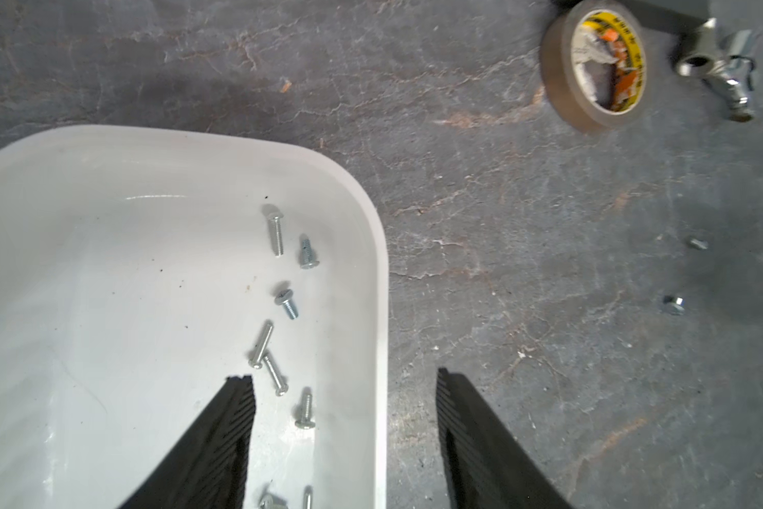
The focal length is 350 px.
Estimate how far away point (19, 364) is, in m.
0.15
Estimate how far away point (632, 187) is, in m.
0.30
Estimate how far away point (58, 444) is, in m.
0.16
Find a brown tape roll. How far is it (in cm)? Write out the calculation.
Pixel: (598, 25)
Edges: (582, 1), (604, 129)
Span in pixels = √((604 − 582)² + (129 − 1)²) = 130 px
Actual span ≈ 9.5 cm
Distance = focal length × actual span / span in pixels = 350 × 9.5 / 130 = 25.6 cm
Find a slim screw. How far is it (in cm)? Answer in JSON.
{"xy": [275, 216], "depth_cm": 20.2}
